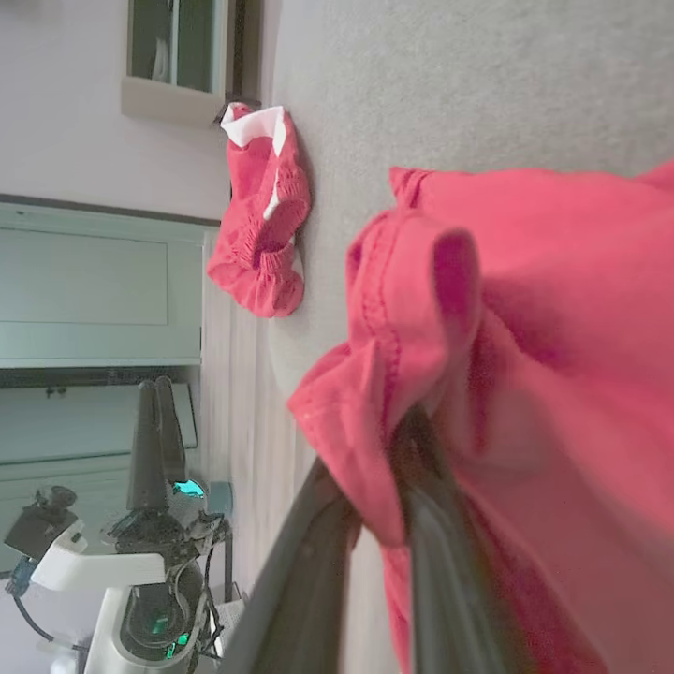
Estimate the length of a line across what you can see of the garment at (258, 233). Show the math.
Actual size ≈ 18.8 cm
Edges: (251, 311), (270, 107)
Size in pixels = √((270 − 251)² + (311 − 107)²) = 205 px
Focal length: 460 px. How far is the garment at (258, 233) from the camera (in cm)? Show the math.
Depth = focal length × actual size / size in pixels = 460 × 18.8 / 205 = 42.2 cm
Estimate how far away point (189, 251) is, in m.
2.318
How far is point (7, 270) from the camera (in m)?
1.968
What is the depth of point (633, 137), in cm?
13.1
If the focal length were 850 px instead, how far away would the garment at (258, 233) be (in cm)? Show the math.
Depth = focal length × actual size / size in pixels = 850 × 18.8 / 205 = 78.0 cm
